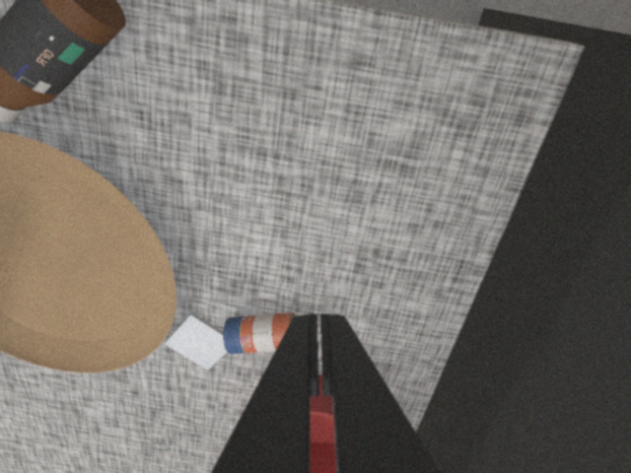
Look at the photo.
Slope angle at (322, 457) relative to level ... 89°
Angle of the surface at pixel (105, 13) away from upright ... 0°
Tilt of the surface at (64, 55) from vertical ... 45°
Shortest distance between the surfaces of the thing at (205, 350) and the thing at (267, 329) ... 0.8 cm
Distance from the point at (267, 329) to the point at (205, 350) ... 9.0 cm
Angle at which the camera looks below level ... 59°
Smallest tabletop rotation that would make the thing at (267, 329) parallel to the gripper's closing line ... 9°
